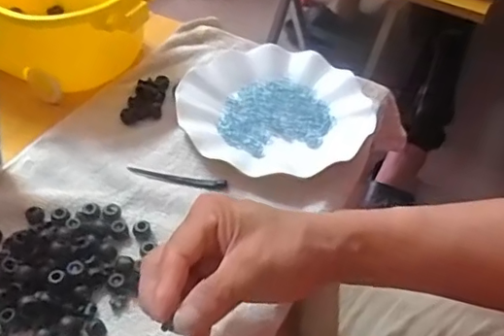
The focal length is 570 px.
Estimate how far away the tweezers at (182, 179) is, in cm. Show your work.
Edge pixels: (128, 169), (228, 184)
Real span across the line of sight ≈ 9.0 cm
Span in pixels = √((228 − 128)² + (184 − 169)²) = 101 px
Distance from the camera = focal length × real span / span in pixels = 570 × 9.0 / 101 = 50.8 cm
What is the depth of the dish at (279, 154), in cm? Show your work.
Edge pixels: (175, 106), (377, 111)
Real span across the line of sight ≈ 20.3 cm
Span in pixels = √((377 − 175)² + (111 − 106)²) = 202 px
Distance from the camera = focal length × real span / span in pixels = 570 × 20.3 / 202 = 57.3 cm
